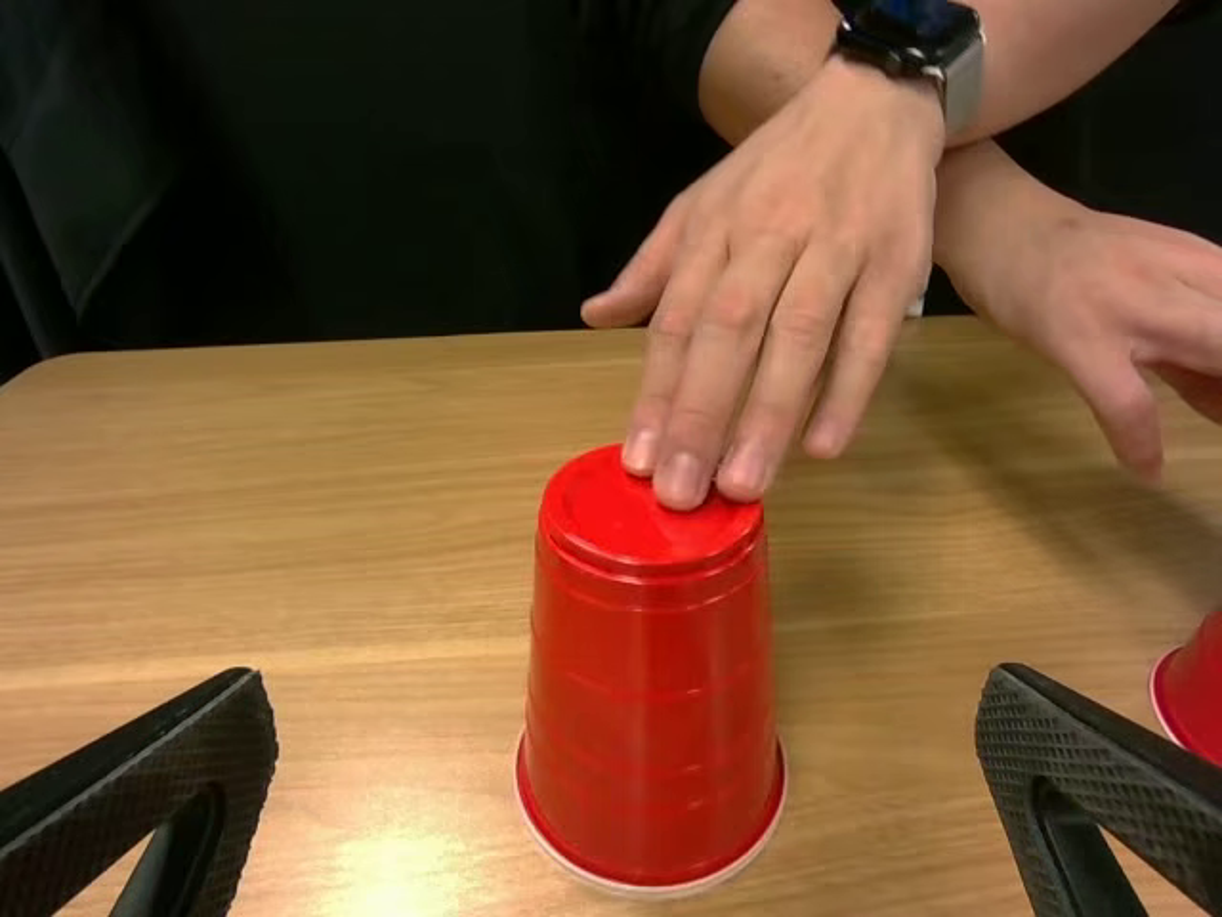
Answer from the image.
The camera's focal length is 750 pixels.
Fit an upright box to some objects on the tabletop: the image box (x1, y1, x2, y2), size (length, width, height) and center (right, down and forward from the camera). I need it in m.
- red plastic cup: [516, 447, 785, 896]; [0.074, 0.058, 0.114]; [0.010, 0.070, 0.218] m

